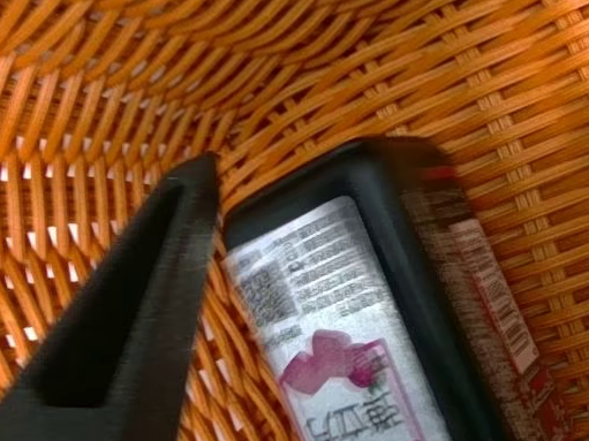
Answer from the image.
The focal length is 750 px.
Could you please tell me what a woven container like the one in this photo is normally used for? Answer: Holding or carrying things
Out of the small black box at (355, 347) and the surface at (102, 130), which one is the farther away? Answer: surface at (102, 130)
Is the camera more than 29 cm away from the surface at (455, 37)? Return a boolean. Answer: false
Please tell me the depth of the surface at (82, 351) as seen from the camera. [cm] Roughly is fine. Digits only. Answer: 9
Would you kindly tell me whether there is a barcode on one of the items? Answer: Yes, there is a barcode on one of the items.
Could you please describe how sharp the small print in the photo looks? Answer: Blurry and hard to read
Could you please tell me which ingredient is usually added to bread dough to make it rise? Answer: Yeast
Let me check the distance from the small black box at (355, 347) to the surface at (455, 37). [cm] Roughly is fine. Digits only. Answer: 8
